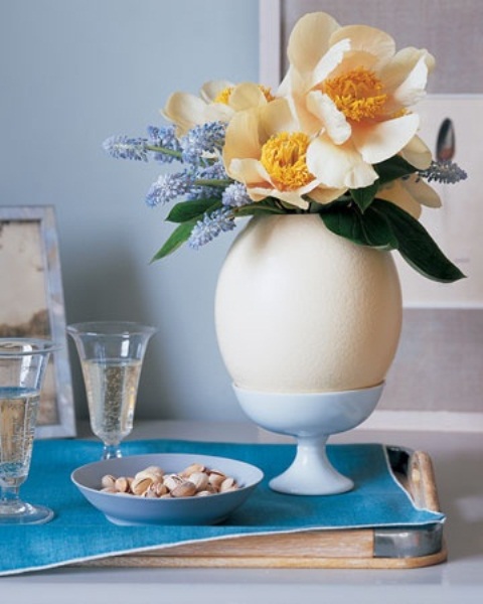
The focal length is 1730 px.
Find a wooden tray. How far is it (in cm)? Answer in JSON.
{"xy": [320, 541], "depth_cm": 105.1}
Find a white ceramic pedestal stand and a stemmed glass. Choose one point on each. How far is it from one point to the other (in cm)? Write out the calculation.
White ceramic pedestal stand: pixel (310, 431), depth ≈ 117.3 cm
Stemmed glass: pixel (111, 375), depth ≈ 123.6 cm
Gap in the image plane ≈ 14.4 cm
Depth gap = 123.6 − 117.3 = 6.3 cm
Straight-line distance = √(gap in the image plane² + depth gap²) = √(14.4² + 6.3²) = 15.7 cm
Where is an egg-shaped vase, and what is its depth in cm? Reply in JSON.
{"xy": [306, 309], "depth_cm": 113.3}
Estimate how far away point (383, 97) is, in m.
1.114
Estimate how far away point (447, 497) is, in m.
1.217
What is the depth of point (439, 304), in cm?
145.7
